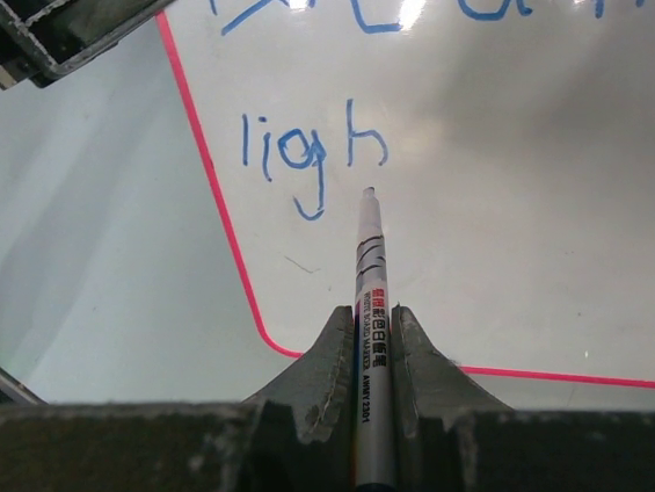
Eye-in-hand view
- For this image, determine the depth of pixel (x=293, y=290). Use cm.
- I'd estimate 33 cm.
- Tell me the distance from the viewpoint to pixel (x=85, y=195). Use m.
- Around 0.49 m.
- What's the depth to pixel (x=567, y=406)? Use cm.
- Close to 32 cm.
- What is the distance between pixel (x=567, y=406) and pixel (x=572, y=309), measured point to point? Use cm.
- That's roughly 9 cm.
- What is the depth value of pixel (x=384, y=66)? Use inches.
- Depth: 9 in.
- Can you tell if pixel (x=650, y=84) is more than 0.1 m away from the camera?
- yes
